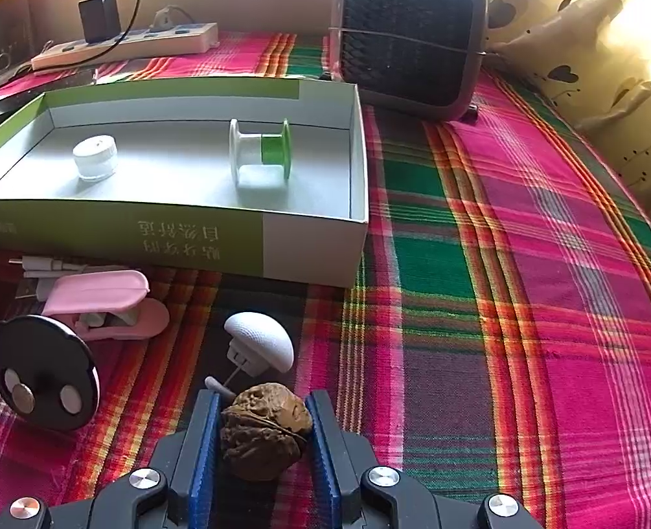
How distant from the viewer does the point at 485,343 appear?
0.511 ft

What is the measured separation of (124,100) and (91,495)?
26.1 cm

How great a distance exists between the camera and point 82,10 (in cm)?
36.6

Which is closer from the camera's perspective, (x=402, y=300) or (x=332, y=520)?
(x=332, y=520)

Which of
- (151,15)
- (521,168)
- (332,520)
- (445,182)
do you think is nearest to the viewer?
(332,520)

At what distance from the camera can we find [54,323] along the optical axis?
10.3 centimetres

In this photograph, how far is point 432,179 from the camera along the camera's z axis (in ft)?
0.791

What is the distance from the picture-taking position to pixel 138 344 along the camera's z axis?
0.138 meters

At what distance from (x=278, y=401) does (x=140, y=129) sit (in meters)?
0.233

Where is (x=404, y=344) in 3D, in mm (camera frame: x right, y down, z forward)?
(31, 30, 151)

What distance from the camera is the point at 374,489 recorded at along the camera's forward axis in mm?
74

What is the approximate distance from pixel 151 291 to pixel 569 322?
19.6 cm

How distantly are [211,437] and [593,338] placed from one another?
0.180m

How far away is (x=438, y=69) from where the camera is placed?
0.264m

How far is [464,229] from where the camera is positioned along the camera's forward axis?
0.205 m

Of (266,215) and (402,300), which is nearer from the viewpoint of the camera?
(266,215)

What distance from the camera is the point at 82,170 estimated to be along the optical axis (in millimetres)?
201

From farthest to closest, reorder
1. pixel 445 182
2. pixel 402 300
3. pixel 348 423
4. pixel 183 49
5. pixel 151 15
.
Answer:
pixel 151 15
pixel 183 49
pixel 445 182
pixel 402 300
pixel 348 423

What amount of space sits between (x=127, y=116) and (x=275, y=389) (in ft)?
0.815

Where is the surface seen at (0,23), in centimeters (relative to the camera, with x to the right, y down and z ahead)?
(-49.2, -41.8, 39.5)

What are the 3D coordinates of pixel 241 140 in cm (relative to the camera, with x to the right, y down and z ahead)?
(-4.0, -6.3, 19.1)

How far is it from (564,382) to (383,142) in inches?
7.46

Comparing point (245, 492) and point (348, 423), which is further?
point (348, 423)
